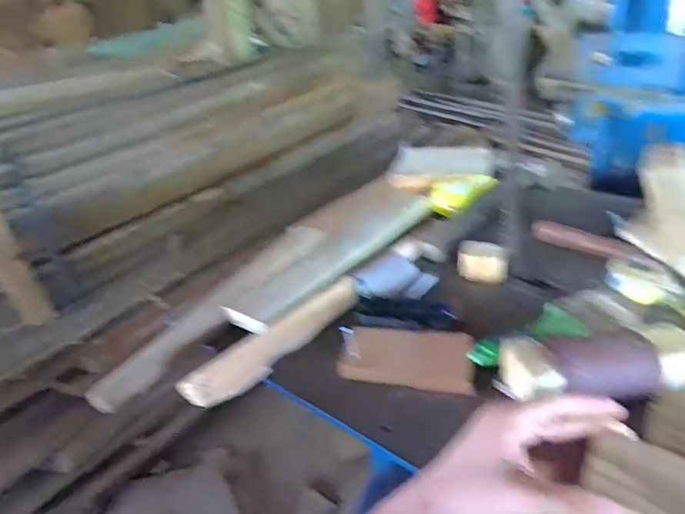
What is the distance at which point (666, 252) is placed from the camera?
0.582 metres

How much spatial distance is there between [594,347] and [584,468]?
132 mm

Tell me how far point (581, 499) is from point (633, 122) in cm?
83.5

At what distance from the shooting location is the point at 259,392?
136.2 centimetres

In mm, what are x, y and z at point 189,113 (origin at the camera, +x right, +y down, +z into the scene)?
(-509, -478, 1623)

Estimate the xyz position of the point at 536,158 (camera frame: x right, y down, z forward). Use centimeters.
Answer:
(36.2, -18.4, 91.3)

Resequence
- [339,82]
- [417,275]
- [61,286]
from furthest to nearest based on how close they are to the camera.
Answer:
[339,82], [61,286], [417,275]

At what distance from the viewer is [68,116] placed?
1.472m

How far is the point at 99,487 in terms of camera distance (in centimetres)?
122.7

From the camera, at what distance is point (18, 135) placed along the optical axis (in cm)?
134.6

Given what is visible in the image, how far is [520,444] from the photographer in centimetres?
35.2

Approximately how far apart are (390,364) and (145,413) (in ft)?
3.312

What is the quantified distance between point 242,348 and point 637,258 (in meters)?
0.481

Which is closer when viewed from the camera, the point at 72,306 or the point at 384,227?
the point at 384,227

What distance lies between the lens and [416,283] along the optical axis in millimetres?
640

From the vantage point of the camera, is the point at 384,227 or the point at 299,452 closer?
the point at 384,227

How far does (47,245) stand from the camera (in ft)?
4.647

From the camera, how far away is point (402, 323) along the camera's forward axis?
0.556 meters

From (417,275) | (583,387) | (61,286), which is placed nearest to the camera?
(583,387)

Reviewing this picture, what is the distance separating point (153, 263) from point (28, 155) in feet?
1.481

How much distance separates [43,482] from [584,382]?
1.271m

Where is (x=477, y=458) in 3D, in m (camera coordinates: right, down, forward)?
(0.097, 0.145, 0.351)

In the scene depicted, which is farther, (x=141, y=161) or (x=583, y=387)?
(x=141, y=161)
